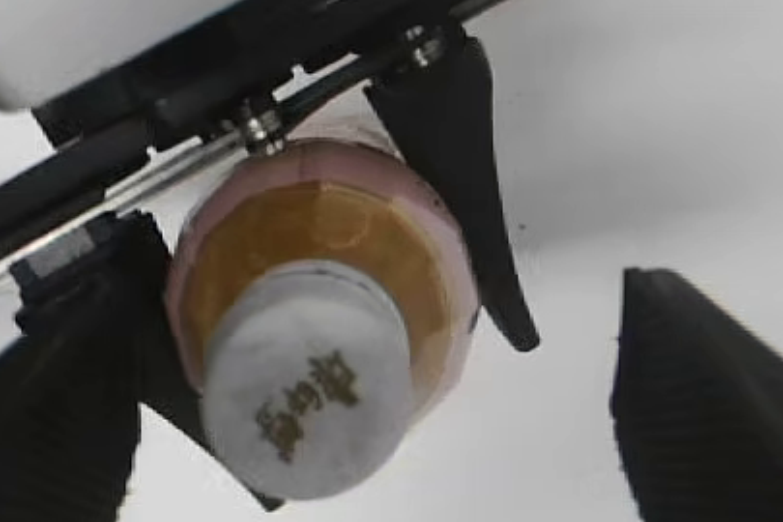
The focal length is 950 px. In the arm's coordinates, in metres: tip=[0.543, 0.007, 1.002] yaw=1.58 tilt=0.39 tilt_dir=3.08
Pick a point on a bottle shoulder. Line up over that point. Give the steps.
Bottle shoulder: at (329, 231)
Spot straight below the gripper: (378, 318)
Offset right in the image ~ -0.008 m
Offset up in the image ~ 0.008 m
Image right, in the arm's axes = (cos(yaw), sin(yaw)) = (cos(1.58), sin(1.58)) = (-0.009, 1.000)
Image up, in the arm's axes = (-sin(yaw), cos(yaw)) = (-1.000, -0.009)
Move = offset right * image right + offset up * image up = -0.008 * (-0.009, 1.000) + 0.008 * (-1.000, -0.009) = (-0.008, -0.008) m
Goal = tip + move = (0.543, 0.007) + (-0.008, -0.008) = (0.535, -0.001) m
Length of the move = sqrt((-0.008)**2 + (-0.008)**2) = 0.011 m
Already lined up (within 0.02 m)? 0.011 < 0.02, so yes
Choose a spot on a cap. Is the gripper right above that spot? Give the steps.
Cap: at (306, 397)
Spot straight below the gripper: (378, 318)
Offset right in the image ~ -0.011 m
Offset up in the image ~ -0.011 m
Image right, in the arm's axes = (cos(yaw), sin(yaw)) = (cos(1.58), sin(1.58)) = (-0.009, 1.000)
Image up, in the arm's axes = (-sin(yaw), cos(yaw)) = (-1.000, -0.009)
Move = offset right * image right + offset up * image up = -0.011 * (-0.009, 1.000) + (-0.011) * (-1.000, -0.009) = (0.011, -0.011) m
Goal = tip + move = (0.543, 0.007) + (0.011, -0.011) = (0.554, -0.004) m
Length of the move = sqrt(0.011**2 + (-0.011)**2) = 0.016 m
Lined up (within 0.02 m)? 0.016 < 0.02, so yes
